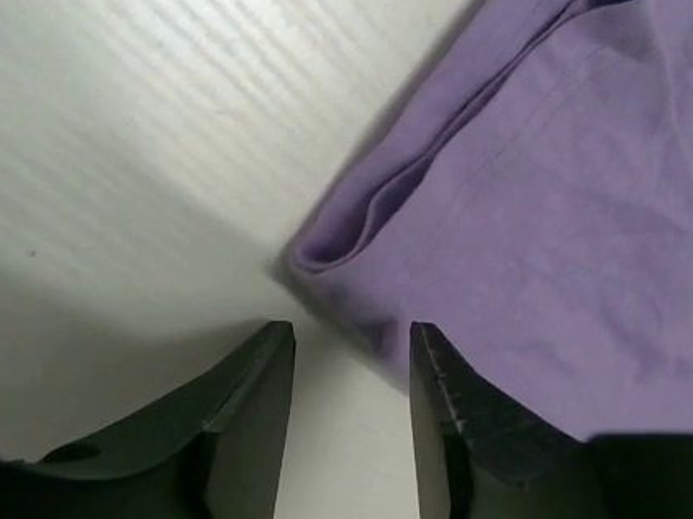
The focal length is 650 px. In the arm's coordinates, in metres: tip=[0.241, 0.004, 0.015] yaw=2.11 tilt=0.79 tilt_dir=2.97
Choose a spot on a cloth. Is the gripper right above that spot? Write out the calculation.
Cloth: at (636, 192)
Where the gripper would land: (324, 319)
Gap right in the image ≈ 0.111 m
Gap up in the image ≈ 0.021 m
Image right, in the arm's axes = (cos(yaw), sin(yaw)) = (cos(2.11), sin(2.11)) = (-0.513, 0.858)
Image up, in the arm's axes = (-sin(yaw), cos(yaw)) = (-0.858, -0.513)
Move = gap right · image right + gap up · image up = 0.111 · (-0.513, 0.858) + 0.021 · (-0.858, -0.513) = (-0.075, 0.084) m
Goal = tip + move = (0.241, 0.004) + (-0.075, 0.084) = (0.166, 0.088) m
Length of the move = √((-0.075)² + 0.084²) = 0.113 m
Lined up (within 0.02 m)? 0.113 ≥ 0.02, so no
